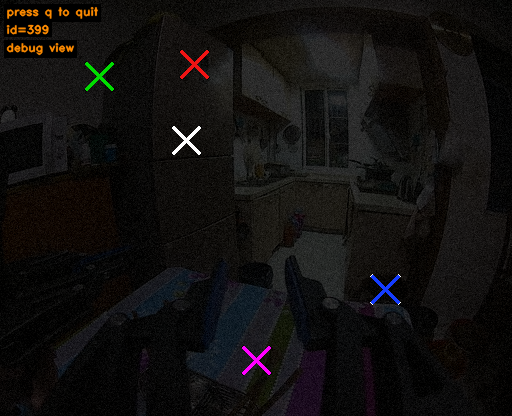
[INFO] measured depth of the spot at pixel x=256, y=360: 34 cm
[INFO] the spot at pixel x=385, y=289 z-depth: 125 cm
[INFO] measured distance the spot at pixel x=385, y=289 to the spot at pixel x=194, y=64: 182 cm
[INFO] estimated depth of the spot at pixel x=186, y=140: 87 cm
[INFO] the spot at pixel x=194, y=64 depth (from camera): 81 cm
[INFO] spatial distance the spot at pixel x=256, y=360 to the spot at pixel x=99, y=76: 156 cm
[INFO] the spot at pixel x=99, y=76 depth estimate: 85 cm
